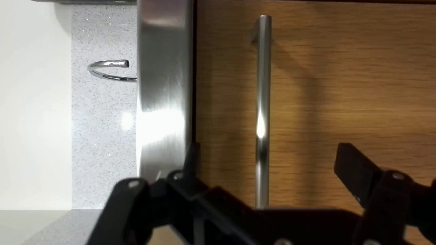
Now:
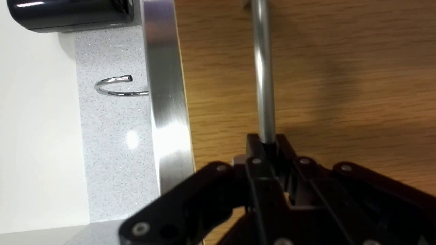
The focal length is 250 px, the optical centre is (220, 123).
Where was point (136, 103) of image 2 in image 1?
[131, 90]
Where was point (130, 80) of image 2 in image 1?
[126, 66]
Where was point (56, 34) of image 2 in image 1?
[53, 4]
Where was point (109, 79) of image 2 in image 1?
[104, 62]
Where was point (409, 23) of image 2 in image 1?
out of view
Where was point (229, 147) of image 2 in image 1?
hidden
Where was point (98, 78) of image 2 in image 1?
[94, 58]
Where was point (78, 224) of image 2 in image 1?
[59, 209]
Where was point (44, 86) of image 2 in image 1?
[35, 59]
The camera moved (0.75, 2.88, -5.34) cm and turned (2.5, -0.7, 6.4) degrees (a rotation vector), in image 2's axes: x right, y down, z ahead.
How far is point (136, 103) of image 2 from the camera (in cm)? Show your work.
Match in image 1: (131, 90)
Lens distortion: small
With the camera's turn undone = (131, 90) rotated by (-2.5, 0.7, -6.4) degrees = (132, 111)
Disparity in y = 111 - 103 = 8 px, too small to triangulate
Depth by eye ≈ 97.2 cm
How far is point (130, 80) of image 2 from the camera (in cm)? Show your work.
Match in image 1: (126, 66)
Lens distortion: small
With the camera's turn undone = (126, 66) rotated by (-2.5, 0.7, -6.4) degrees = (125, 88)
Disparity in y = 88 - 80 = 8 px, too small to triangulate
Depth by eye ≈ 71.1 cm
